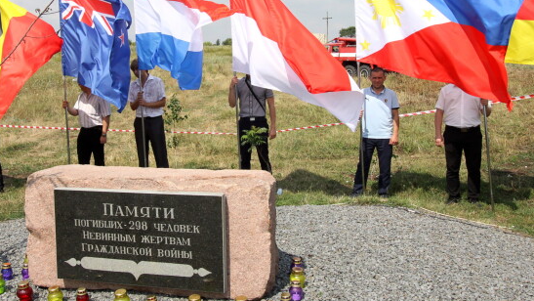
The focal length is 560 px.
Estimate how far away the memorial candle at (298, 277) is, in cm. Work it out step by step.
Endpoints: (300, 266), (300, 286)
Actual span ≈ 14.8 cm
Apparent span = 286 − 266 = 20 px
Distance = focal length × actual span ÷ apparent span = 560 × 14.8 ÷ 20 = 414.4 cm
